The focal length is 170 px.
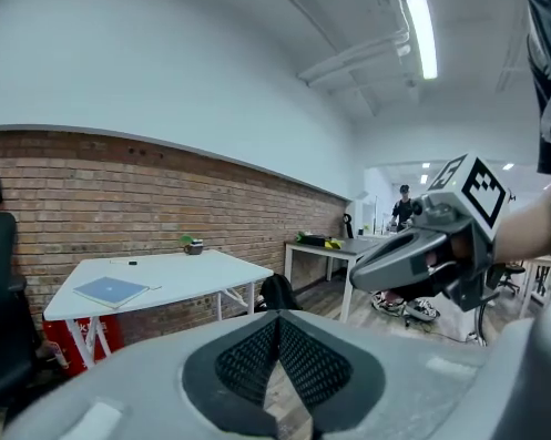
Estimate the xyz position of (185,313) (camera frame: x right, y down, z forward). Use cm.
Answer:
(-68.5, 69.9, 107.8)

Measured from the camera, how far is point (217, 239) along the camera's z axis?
1.280 meters

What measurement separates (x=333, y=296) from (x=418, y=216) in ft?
7.273

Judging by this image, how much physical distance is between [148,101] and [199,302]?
1429 millimetres

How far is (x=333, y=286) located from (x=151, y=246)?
7.822 feet

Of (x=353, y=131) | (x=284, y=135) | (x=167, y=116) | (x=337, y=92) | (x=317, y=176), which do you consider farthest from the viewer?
(x=353, y=131)

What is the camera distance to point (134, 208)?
855 millimetres

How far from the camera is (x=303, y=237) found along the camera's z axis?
1.726 meters

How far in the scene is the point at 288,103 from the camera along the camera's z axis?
1637mm

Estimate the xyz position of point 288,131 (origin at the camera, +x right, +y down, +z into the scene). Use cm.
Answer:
(13.6, -93.2, 164.5)

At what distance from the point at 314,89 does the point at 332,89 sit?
0.515m

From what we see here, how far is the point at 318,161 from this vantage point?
2076 mm

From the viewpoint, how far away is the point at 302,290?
7.057 feet

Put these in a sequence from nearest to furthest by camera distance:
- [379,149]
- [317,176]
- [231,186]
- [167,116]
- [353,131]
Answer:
[167,116] < [231,186] < [317,176] < [379,149] < [353,131]

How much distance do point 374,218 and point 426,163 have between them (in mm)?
1791

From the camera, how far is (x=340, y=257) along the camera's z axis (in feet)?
4.485

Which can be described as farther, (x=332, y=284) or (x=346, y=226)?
(x=346, y=226)

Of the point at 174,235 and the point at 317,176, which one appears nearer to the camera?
the point at 174,235

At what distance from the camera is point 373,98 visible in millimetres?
2469

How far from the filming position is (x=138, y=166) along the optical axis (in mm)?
858

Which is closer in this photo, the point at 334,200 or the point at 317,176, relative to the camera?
the point at 317,176

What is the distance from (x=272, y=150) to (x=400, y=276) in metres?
1.532

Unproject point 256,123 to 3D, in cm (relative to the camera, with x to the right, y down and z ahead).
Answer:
(-16.5, -83.8, 134.6)
